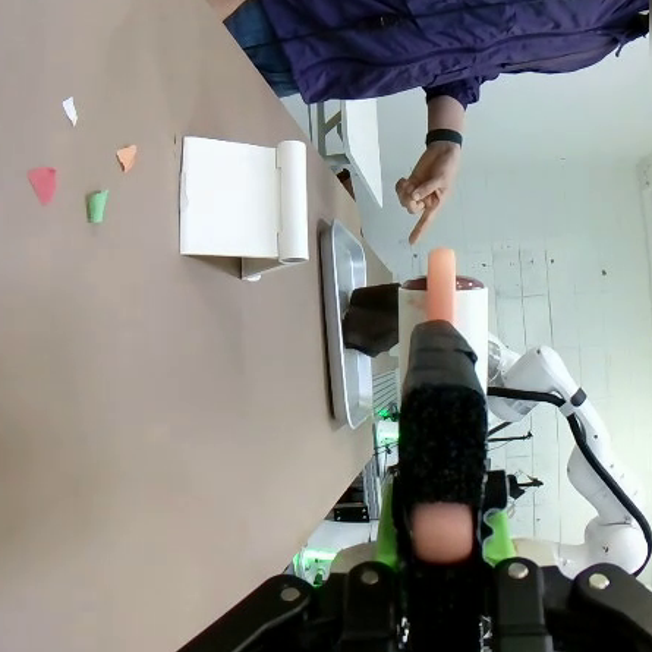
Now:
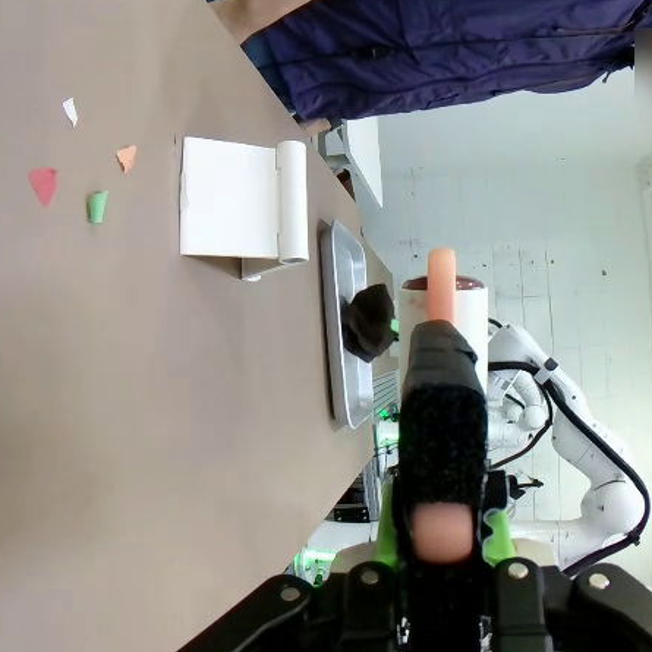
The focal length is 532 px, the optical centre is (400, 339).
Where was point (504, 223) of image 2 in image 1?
[504, 222]
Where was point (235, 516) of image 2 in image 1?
[233, 515]
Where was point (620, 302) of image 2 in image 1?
[620, 302]
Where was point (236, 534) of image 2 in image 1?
[235, 533]
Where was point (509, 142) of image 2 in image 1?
[508, 141]
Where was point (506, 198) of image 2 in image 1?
[505, 197]
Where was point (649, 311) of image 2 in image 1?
[649, 311]
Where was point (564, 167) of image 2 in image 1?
[564, 167]
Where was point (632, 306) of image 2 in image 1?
[631, 306]
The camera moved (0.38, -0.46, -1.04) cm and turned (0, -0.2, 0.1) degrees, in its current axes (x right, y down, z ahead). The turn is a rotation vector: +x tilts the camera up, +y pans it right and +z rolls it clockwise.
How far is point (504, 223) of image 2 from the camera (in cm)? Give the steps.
Same point in image 1: (504, 222)
Lens distortion: small
With the camera's turn undone = (504, 222) rotated by (0, 0.2, -0.1) degrees = (506, 222)
Shift in x = 506 - 504 = 2 px, too small to triangulate
Depth ≈ 398.4 cm
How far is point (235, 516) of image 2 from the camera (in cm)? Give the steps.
Same point in image 1: (233, 515)
Lens distortion: too large to triangulate
Depth ≈ 46.8 cm
